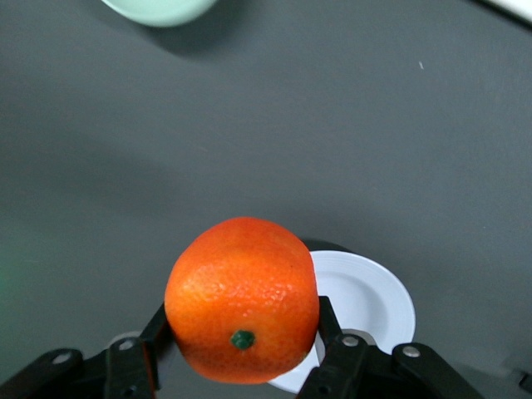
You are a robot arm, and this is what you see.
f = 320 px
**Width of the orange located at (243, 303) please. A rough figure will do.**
63 millimetres

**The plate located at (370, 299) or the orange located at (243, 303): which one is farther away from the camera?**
the plate

